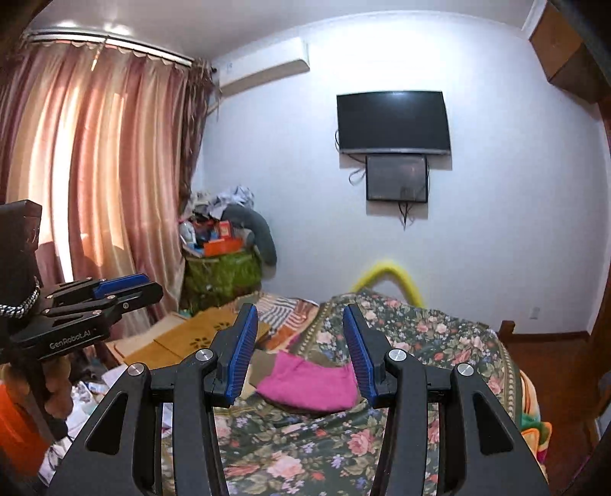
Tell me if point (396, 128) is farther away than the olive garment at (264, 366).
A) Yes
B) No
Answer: A
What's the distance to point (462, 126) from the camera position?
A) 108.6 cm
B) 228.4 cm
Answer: A
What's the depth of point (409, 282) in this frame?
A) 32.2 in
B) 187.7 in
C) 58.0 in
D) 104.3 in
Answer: C
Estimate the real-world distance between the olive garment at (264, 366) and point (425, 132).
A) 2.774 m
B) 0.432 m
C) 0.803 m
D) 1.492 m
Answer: D
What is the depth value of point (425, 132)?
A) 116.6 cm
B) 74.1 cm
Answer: A
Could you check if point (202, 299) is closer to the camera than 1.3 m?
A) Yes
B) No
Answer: B
